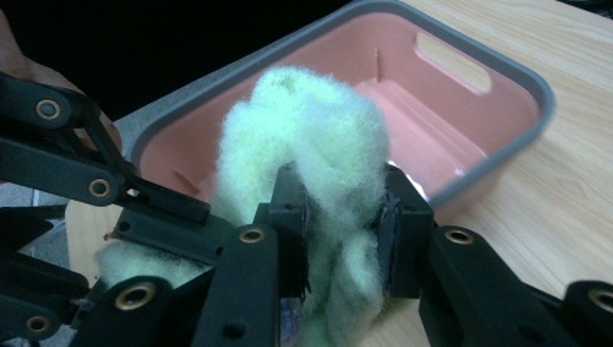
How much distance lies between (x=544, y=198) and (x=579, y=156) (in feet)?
0.17

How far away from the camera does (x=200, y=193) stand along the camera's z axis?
316 millimetres

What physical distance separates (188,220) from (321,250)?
1.46 inches

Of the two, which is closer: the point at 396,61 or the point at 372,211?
the point at 372,211

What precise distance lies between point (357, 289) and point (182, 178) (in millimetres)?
259

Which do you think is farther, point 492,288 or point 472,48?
point 472,48

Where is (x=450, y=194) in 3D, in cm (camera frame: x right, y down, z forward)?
(7.9, 1.2, 17.2)

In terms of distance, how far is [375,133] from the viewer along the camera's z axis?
0.08 metres

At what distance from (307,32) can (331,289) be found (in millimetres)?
256

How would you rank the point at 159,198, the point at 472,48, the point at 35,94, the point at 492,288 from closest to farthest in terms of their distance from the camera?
the point at 492,288 < the point at 35,94 < the point at 159,198 < the point at 472,48

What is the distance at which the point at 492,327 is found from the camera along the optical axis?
4.6 centimetres

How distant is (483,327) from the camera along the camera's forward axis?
47mm

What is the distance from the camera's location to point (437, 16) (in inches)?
15.17

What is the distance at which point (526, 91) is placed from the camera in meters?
0.20

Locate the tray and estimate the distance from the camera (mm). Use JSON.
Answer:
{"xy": [508, 68], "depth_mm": 210}

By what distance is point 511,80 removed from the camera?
8.36 inches

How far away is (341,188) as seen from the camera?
0.08m

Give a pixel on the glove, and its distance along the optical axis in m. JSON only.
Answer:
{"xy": [311, 122], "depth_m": 0.084}

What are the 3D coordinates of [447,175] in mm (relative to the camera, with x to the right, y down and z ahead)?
(121, 2, 269)
